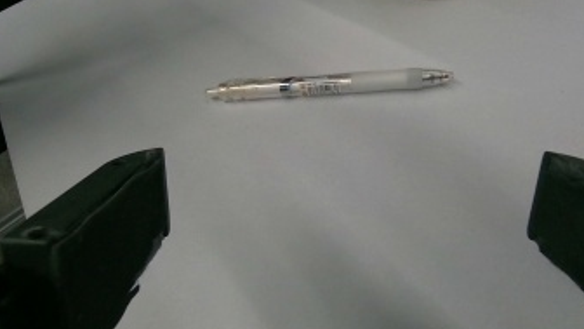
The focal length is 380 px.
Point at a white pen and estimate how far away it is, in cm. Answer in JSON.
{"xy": [407, 79], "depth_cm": 20.3}
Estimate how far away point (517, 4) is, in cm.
22.6
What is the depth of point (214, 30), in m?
0.301
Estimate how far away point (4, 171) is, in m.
1.336
